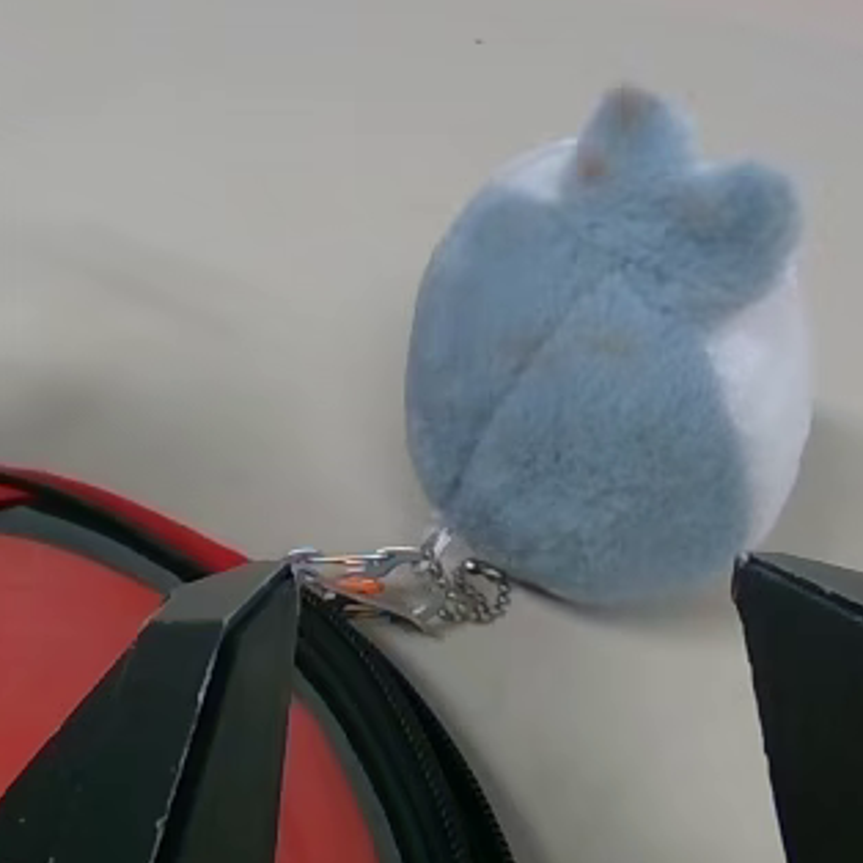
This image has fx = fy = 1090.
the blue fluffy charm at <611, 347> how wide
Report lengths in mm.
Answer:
Approximately 64 millimeters
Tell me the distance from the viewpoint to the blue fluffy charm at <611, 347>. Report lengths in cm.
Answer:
Approximately 16.7 centimeters
